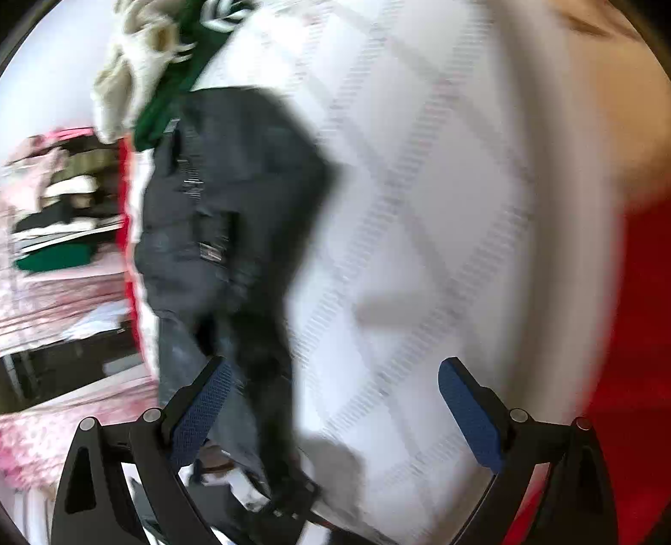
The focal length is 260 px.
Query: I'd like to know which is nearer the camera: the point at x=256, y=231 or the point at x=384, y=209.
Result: The point at x=384, y=209 sits closer.
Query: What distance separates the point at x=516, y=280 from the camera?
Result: Roughly 9.1 cm.
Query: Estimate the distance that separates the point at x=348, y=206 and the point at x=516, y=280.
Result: Estimated: 9.6 cm.
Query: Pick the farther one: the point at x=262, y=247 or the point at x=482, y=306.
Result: My answer is the point at x=262, y=247.
